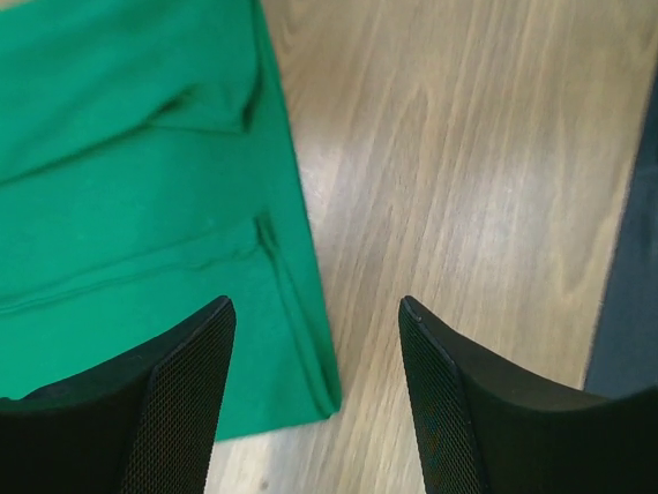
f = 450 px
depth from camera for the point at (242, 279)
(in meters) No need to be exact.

0.24m

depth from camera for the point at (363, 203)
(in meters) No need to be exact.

0.24m

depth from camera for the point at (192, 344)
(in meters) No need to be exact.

0.10m

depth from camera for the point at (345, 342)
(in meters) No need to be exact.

0.23m

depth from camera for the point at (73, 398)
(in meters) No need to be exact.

0.07m

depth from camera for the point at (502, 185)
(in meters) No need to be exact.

0.23m

